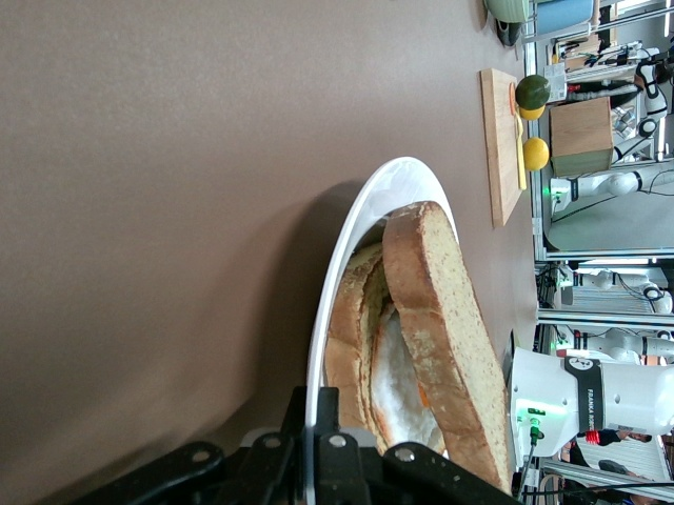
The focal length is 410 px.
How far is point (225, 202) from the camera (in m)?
0.147
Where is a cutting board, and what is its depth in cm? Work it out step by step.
Pixel: (499, 118)
Endpoints: (497, 71), (509, 214)
Apparent span = sqrt((509 - 497)^2 + (214 - 71)^2) = 144 px
Actual span ≈ 23.6 cm
Depth = focal length * actual span / apparent span = 410 * 23.6 / 144 = 67.2 cm
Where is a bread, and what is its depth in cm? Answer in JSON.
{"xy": [457, 367], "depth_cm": 16.9}
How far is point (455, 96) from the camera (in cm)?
45.0
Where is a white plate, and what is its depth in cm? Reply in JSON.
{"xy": [403, 183], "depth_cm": 21.3}
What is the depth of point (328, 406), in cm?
14.2
